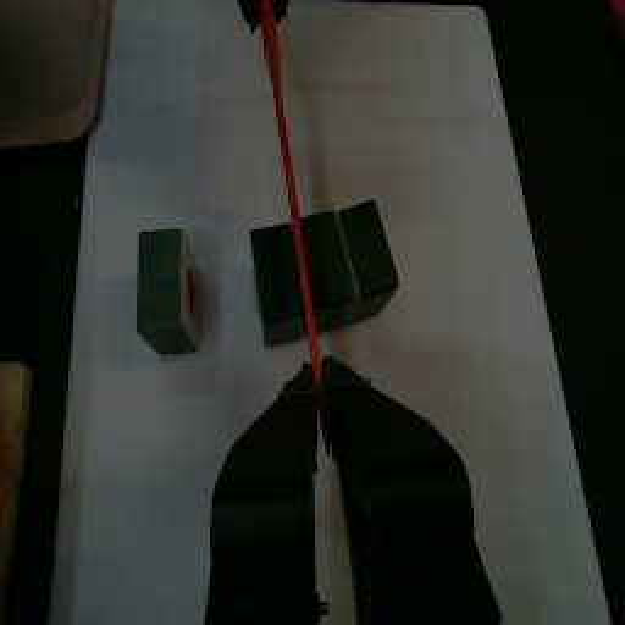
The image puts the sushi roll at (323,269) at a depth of 17.1 centimetres.
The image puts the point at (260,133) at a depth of 22.6 centimetres.
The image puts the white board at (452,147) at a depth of 23.2 centimetres.
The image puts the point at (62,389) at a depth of 18.7 centimetres.
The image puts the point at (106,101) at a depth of 22.4 centimetres.
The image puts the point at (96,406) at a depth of 18.6 centimetres.
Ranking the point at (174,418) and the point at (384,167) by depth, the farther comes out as the point at (384,167).
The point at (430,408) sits 19.6 centimetres from the camera.
